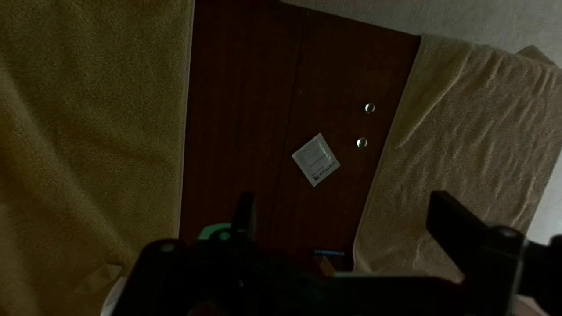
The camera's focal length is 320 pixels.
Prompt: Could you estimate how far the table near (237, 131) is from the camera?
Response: 0.501 metres

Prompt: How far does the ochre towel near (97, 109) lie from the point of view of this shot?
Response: 0.415 metres

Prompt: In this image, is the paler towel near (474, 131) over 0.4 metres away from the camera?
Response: yes

